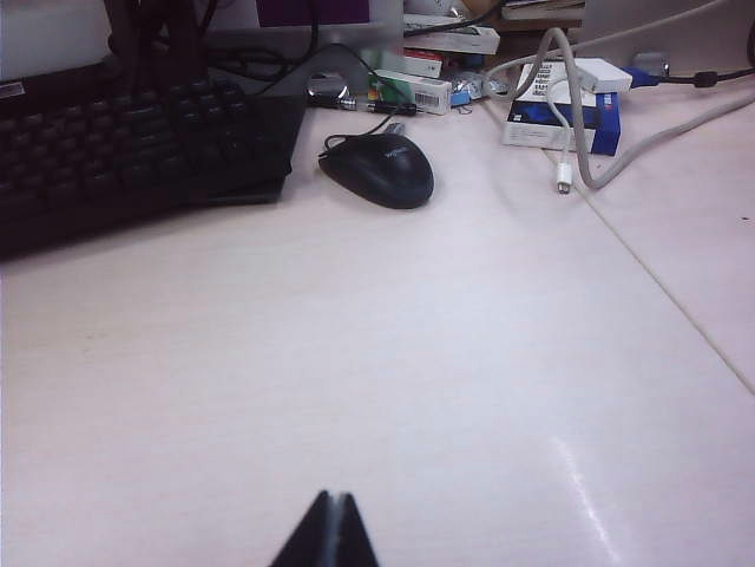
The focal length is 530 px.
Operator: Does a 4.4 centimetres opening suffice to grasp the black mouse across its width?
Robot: nope
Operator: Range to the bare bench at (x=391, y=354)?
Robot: ~28.6 centimetres
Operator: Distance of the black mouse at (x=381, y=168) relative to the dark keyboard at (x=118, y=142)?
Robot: ~19.6 centimetres
